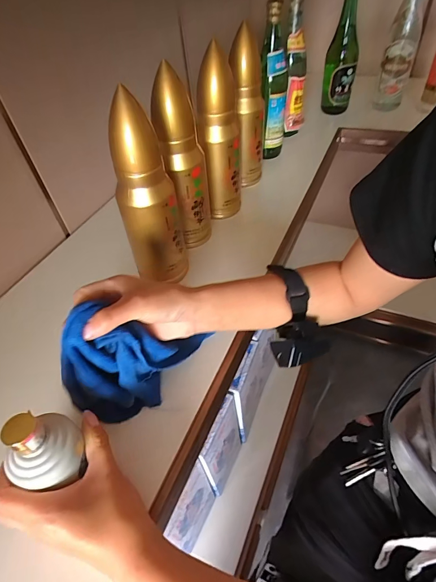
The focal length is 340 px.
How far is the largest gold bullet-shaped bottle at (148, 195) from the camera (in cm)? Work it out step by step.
Endpoints: (117, 86), (175, 281)
Physical size: about 25.5 cm
Size in the image = sqrt((175 - 117)^2 + (281 - 86)^2) = 203 px
Distance = focal length * physical size / size in the image = 340 * 25.5 / 203 = 42.7 cm
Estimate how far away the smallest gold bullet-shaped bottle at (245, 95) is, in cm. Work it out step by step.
Endpoints: (241, 23), (257, 182)
Physical size: about 27.7 cm
Size in the image = sqrt((257 - 241)^2 + (182 - 23)^2) = 160 px
Distance = focal length * physical size / size in the image = 340 * 27.7 / 160 = 58.9 cm
